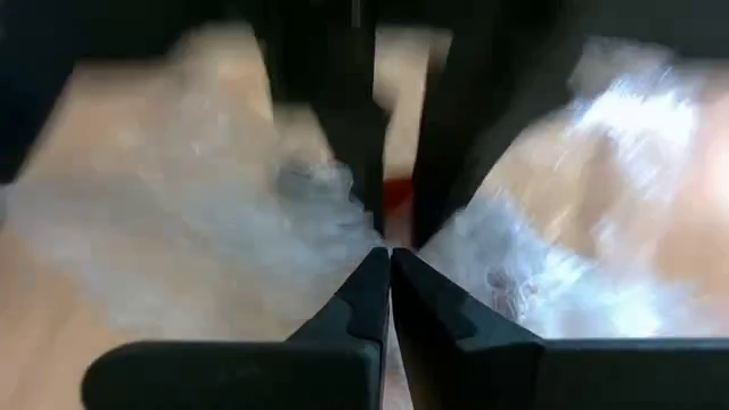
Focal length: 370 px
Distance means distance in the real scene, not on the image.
The distance separating point (550, 197) and point (515, 64) is roughly 12.8 cm.
In the real scene, point (519, 108) and point (459, 305) are separated by 5.1 cm, point to point.
In this photo, of point (491, 142) and point (459, 305), the one closer to the camera is point (459, 305).
Measured in 3D, the distance from point (415, 85) to point (491, 142) is 12.5 cm.
Comparing how far point (350, 47) and point (415, 85) are from the camera, the farther is point (415, 85).
